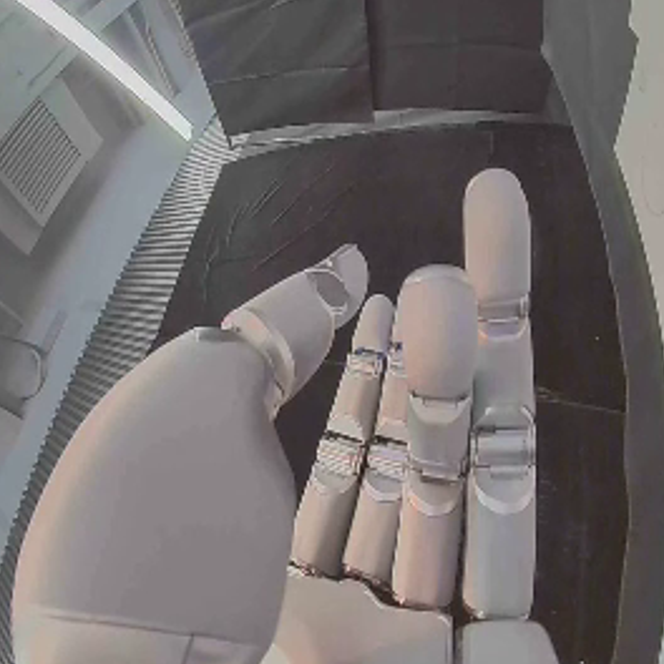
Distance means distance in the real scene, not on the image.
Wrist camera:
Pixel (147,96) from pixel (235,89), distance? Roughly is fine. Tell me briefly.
About 0.6 metres, straight-line.

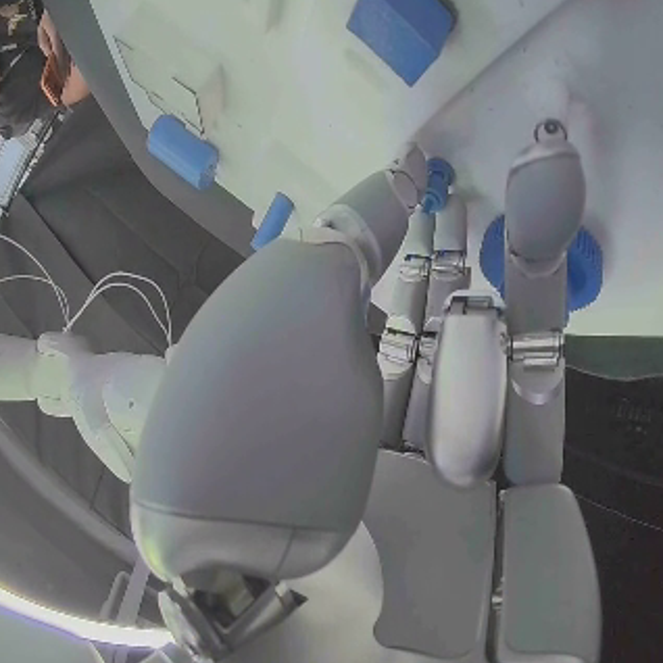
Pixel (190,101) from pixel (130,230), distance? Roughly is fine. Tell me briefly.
About 1.3 metres, straight-line.

